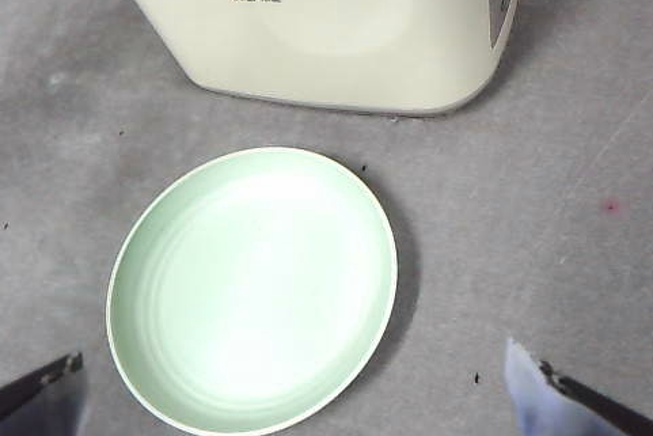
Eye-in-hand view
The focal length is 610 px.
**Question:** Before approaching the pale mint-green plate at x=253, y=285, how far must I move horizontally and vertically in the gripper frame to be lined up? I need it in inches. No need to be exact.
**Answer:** 1in left, 4in down

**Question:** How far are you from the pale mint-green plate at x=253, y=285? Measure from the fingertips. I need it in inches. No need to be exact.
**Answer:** around 11in

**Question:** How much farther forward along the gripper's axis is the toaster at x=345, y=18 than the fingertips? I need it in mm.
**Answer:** around 257mm

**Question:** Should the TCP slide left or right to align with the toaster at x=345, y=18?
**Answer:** right

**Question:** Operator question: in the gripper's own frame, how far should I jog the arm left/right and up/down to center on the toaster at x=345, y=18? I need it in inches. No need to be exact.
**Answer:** 1in right, 3in up

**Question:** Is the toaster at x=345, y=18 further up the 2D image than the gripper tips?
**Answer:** yes

